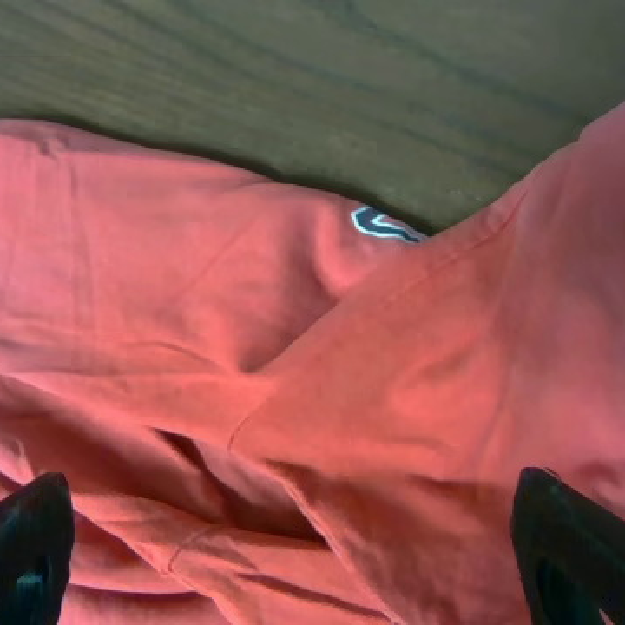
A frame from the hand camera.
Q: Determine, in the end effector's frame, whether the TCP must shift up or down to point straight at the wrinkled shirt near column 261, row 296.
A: Down.
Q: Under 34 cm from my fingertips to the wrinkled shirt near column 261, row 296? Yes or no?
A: Yes.
